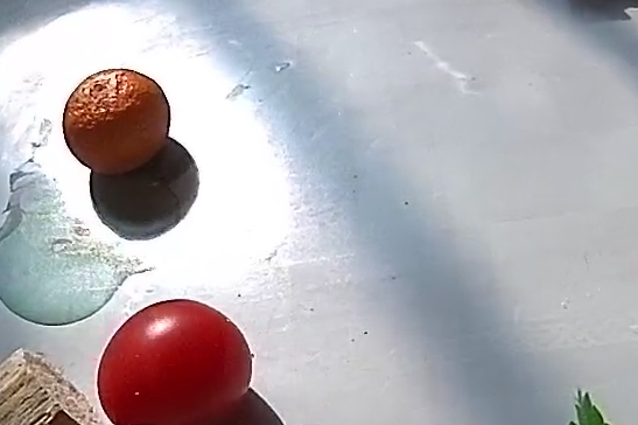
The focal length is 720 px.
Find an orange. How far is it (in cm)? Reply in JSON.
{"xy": [116, 118], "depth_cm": 20.1}
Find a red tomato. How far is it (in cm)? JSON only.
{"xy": [174, 366], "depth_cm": 14.1}
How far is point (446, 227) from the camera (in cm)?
17.2
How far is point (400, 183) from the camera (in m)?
0.184
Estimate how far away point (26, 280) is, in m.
0.199
